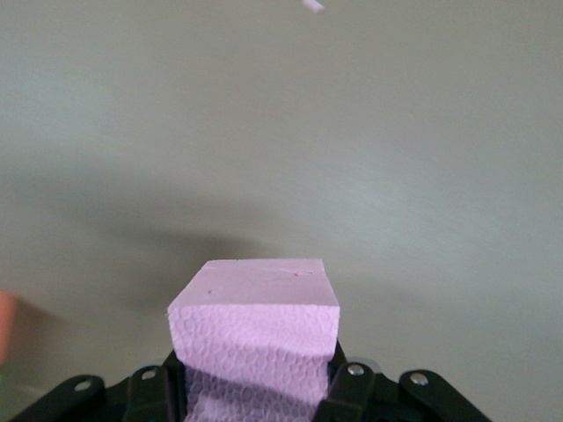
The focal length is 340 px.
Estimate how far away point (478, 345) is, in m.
0.298
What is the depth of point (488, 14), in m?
0.291
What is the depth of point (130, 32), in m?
0.278
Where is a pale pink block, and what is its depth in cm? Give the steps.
Position in the image: (252, 321)
Opposite edges: (171, 331), (337, 331)
Apparent size = 337 - 171 = 166 px
Physical size ≈ 5.9 cm
Depth = focal length * physical size / apparent size = 340 * 5.9 / 166 = 12.1 cm
